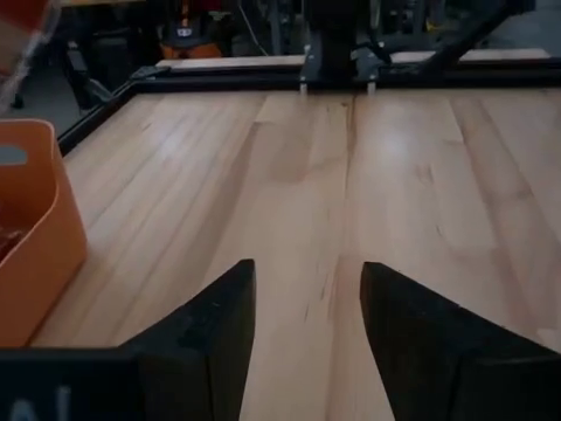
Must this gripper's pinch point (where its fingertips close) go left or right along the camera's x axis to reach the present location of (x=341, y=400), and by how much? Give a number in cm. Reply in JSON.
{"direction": "right", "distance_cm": 2.8}

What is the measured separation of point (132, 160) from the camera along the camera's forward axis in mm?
496

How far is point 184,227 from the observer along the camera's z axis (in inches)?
14.97

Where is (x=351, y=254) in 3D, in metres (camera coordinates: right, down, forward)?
(0.062, 0.038, 0.332)

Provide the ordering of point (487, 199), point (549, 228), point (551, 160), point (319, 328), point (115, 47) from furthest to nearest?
point (115, 47) → point (551, 160) → point (487, 199) → point (549, 228) → point (319, 328)

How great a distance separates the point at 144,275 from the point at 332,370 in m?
0.182

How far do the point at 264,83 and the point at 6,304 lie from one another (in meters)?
0.506

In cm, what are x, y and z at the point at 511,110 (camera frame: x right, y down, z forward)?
(31.8, -13.8, 52.0)

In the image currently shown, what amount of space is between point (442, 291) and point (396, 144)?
0.232 meters

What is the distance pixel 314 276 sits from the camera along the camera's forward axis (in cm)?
31.6

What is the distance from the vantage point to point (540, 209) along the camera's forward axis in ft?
1.172

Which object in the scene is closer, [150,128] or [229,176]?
[229,176]

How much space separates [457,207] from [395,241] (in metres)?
0.081

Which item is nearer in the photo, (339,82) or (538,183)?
(538,183)

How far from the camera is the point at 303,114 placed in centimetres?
56.2

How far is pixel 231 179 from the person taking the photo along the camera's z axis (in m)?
0.441

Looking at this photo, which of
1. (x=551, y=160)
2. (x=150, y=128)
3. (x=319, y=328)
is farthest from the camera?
(x=150, y=128)

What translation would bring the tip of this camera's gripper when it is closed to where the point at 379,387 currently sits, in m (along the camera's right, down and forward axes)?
(0.053, 0.093, 0.129)

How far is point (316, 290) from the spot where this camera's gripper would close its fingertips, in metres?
0.200

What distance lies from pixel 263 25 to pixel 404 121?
117.24 inches

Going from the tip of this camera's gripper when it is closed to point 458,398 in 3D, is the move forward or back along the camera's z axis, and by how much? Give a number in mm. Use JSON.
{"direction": "back", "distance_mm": 50}

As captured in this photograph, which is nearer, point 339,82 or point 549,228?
point 549,228

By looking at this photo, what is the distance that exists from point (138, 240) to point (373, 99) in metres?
0.405

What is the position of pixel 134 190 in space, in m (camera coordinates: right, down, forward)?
(-0.170, -0.024, 0.440)

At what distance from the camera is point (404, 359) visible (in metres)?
0.078

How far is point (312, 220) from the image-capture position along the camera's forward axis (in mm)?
372

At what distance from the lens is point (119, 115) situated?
62.1 centimetres
